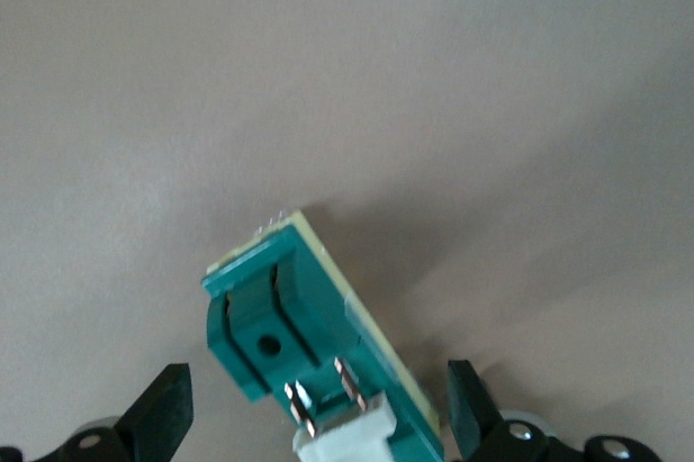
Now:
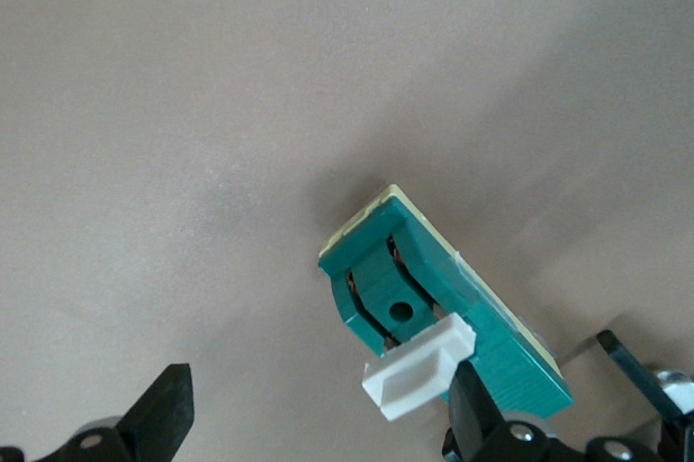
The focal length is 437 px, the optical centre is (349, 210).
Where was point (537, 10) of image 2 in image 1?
[460, 65]
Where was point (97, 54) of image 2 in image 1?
[8, 21]
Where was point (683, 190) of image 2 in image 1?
[579, 266]
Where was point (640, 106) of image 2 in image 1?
[548, 176]
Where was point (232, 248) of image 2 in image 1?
[123, 250]
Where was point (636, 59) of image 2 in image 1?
[548, 130]
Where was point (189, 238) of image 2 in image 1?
[79, 232]
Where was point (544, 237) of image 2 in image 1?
[442, 291]
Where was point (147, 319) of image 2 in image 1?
[20, 311]
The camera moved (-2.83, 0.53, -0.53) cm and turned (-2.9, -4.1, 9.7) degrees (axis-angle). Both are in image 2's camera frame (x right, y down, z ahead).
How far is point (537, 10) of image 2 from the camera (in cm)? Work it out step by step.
In image 1: (460, 65)
Lens distortion: small
Corrected for the turn = (460, 65) rotated by (2.9, 4.1, -9.7) degrees = (467, 17)
Shift in x = 467 - 537 = -70 px
Pixels from centre = 467 - 349 = 118 px
Depth = (focal length * move right - pixels from centre * move ahead) / shift = (437 * (-2.83) - 118 * (-0.53)) / (-70) = (-1236.71 - (-62.54)) / (-70) = -1174.17 / (-70) = 16.8 cm
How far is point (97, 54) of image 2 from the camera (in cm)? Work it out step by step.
In image 1: (8, 21)
Lens distortion: small
Corrected for the turn = (8, 21) rotated by (2.9, 4.1, -9.7) degrees = (23, 61)
Shift in x = 23 - 97 = -74 px
Pixels from centre = 23 - 349 = -326 px
Depth = (focal length * move right - pixels from centre * move ahead) / shift = (437 * (-2.83) - (-326) * (-0.53)) / (-74) = (-1236.71 - 172.78) / (-74) = -1409.49 / (-74) = 19.0 cm
